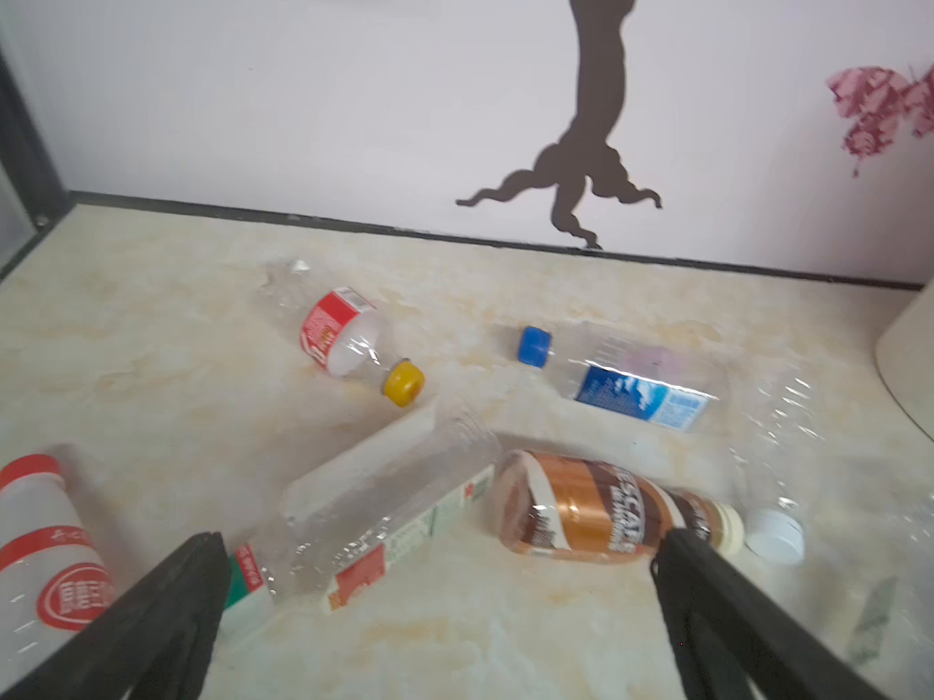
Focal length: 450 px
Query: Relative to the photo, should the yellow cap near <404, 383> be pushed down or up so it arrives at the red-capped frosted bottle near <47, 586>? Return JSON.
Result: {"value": "down"}
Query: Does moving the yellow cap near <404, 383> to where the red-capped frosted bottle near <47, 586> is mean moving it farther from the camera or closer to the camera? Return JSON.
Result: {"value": "closer"}
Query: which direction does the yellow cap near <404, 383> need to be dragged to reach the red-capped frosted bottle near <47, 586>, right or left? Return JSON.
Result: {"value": "left"}
